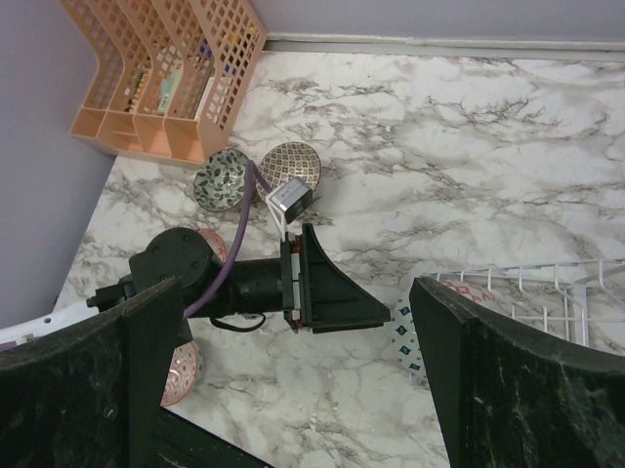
**Work out how far the organizer @ x=166, y=78 is from the camera's viewpoint. Reply in plain English.**
77.3 centimeters from the camera.

**Work out how far the rack @ x=527, y=292 is from the camera's viewpoint. Reply in plain English.**
50.8 centimeters from the camera.

**Work out how far the table @ x=439, y=127 is from the camera's viewpoint. Reply in plain English.**
61.2 centimeters from the camera.

**Work out how far point x=39, y=451 is from the camera's viewpoint. Reply in plain English.**
7.0 centimeters from the camera.

**Work out how far point x=315, y=81 is from the camera's viewpoint. Reply in plain English.**
72.0 centimeters from the camera.

**Work out how far point x=568, y=283 is from the camera's viewpoint. Reply in plain English.**
49.3 centimeters from the camera.

**Which is closer to the camera if you compare point x=592, y=56 and point x=20, y=59? Reply in plain English.**
Closer: point x=592, y=56

**I'd like the distance from the camera to point x=144, y=52. Reply in plain English.**
I'd say 81.7 centimeters.

